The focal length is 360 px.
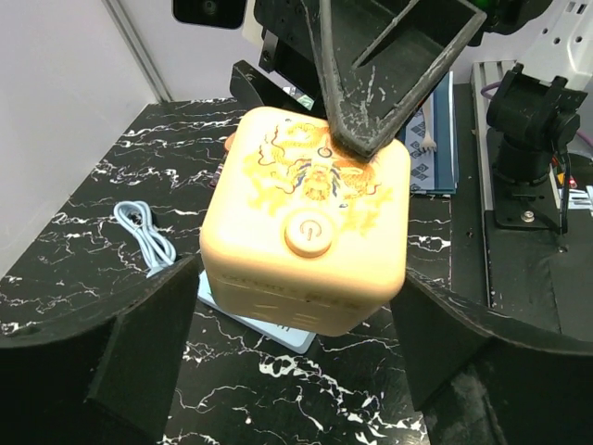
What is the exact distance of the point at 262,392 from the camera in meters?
0.392

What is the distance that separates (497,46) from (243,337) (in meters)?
0.685

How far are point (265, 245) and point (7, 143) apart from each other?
719mm

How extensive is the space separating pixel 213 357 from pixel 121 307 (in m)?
0.368

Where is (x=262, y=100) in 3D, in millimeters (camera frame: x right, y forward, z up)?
(-19, 198, 69)

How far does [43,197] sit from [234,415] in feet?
1.841

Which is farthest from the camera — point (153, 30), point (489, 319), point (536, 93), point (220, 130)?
point (153, 30)

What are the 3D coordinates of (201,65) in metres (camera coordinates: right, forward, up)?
(-0.227, 0.845, 0.378)

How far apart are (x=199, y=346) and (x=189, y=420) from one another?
8.3cm

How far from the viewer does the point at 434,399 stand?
0.104 meters

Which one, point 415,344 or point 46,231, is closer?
point 415,344

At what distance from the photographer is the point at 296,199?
0.100m

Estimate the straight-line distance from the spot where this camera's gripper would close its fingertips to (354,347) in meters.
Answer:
0.285

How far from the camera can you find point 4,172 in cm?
60.3

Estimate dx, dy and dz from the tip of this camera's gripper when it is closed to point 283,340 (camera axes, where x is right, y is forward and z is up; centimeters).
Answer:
(-1.4, 24.7, -10.7)

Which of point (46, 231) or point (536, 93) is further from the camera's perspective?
point (46, 231)

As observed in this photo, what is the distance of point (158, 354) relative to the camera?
0.357 ft

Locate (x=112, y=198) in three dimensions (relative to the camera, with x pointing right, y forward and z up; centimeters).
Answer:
(-35.1, 68.1, 5.1)

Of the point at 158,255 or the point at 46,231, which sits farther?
the point at 46,231

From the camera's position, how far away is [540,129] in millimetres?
387

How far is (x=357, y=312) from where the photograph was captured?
4.25 inches

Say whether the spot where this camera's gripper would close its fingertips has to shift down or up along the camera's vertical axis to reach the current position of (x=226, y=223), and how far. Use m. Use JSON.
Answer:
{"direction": "up", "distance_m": 0.020}

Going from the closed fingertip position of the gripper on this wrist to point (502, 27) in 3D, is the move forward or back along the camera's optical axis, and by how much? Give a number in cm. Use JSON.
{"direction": "forward", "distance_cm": 9.1}

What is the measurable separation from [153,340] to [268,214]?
0.165 feet

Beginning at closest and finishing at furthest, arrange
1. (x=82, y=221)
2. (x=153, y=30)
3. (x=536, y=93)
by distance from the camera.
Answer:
(x=536, y=93) → (x=82, y=221) → (x=153, y=30)

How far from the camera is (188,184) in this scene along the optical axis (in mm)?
656

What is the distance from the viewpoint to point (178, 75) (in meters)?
0.885
